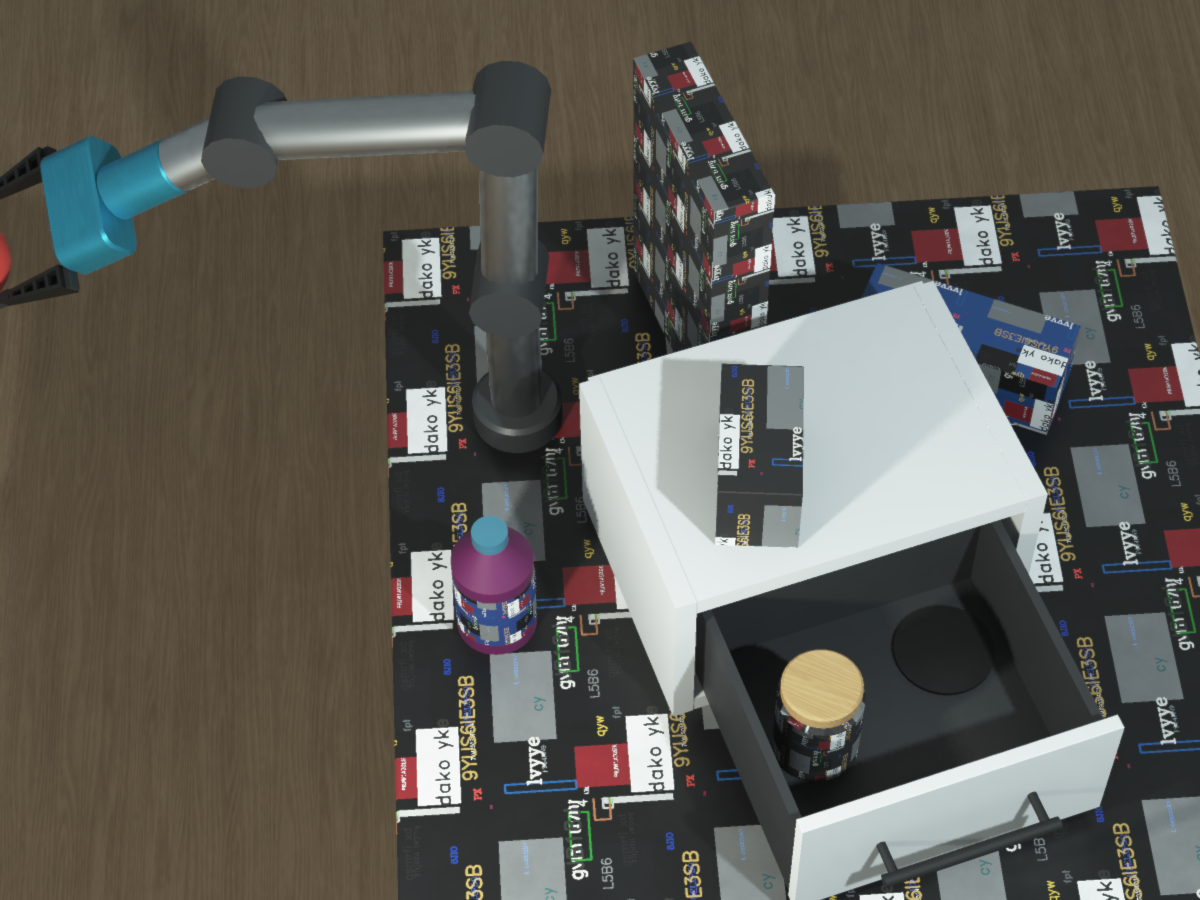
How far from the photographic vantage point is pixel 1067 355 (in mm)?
2322

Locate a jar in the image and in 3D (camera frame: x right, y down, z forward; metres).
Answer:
[818, 715], at (0.172, 0.208, 2.064)

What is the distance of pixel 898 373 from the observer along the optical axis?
218.8 cm

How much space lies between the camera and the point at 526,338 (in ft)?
7.37

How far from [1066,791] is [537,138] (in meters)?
0.66

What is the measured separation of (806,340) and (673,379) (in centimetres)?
11.9

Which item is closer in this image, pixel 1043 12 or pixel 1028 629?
pixel 1028 629

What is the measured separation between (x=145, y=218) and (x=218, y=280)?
6.08 inches

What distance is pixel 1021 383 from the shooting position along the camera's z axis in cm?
231.7

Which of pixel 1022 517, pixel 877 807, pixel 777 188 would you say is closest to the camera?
pixel 877 807

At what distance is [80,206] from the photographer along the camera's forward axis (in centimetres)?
216.9

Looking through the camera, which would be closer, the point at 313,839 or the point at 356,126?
the point at 356,126

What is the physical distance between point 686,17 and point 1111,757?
1.97m

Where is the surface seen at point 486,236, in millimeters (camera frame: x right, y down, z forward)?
(-92, -174, 2141)

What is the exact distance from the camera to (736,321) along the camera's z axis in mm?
2269

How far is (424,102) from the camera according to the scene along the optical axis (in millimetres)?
2051

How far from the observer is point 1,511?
10.957 feet

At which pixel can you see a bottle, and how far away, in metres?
(494, 587), 2.158 metres

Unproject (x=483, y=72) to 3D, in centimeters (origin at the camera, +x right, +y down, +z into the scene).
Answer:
(-9.1, -29.4, 204.4)
